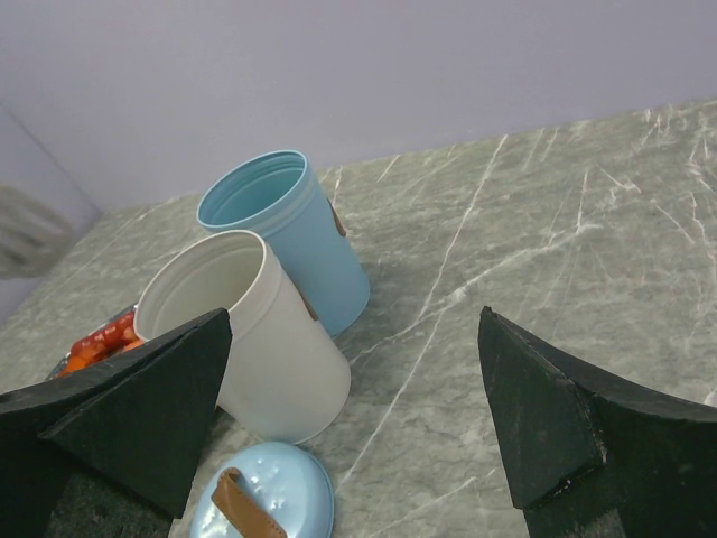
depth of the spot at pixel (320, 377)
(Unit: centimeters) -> About 35.2 centimeters
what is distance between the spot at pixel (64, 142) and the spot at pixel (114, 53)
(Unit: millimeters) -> About 254 millimeters
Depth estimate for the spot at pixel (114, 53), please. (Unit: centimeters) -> About 63.6 centimeters
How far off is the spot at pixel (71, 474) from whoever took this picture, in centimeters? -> About 7.1 centimeters
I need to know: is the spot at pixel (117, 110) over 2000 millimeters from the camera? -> No
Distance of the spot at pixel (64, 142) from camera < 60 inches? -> Yes
